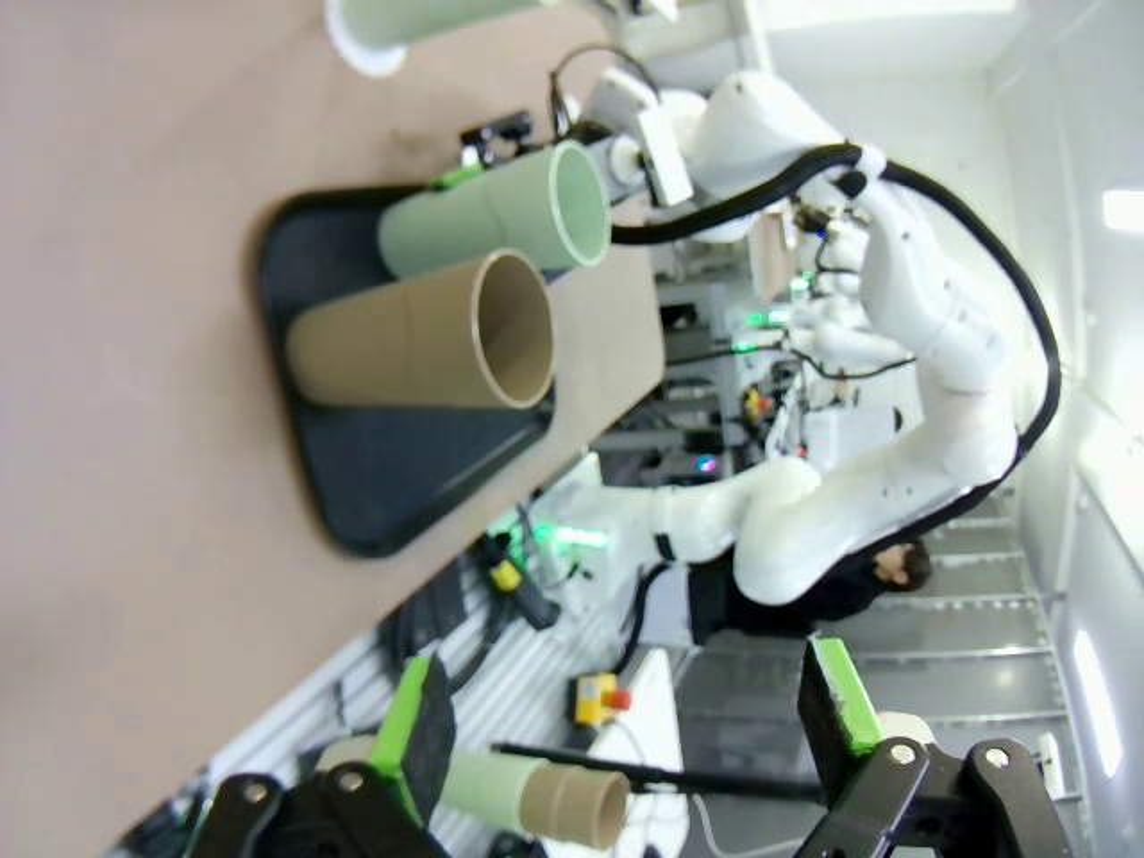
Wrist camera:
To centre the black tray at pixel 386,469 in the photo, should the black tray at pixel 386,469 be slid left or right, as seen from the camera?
Right.
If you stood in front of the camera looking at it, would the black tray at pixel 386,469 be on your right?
Yes.
